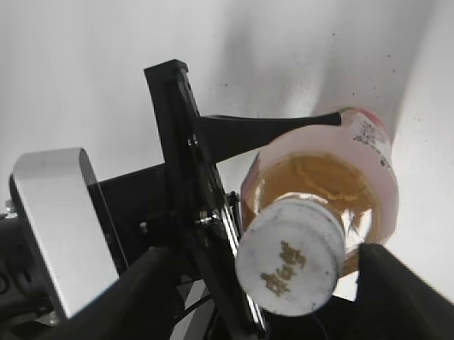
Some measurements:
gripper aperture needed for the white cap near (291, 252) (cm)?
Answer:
2.6
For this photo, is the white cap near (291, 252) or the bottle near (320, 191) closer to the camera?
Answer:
white cap
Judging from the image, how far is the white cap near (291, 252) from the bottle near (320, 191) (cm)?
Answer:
3.6
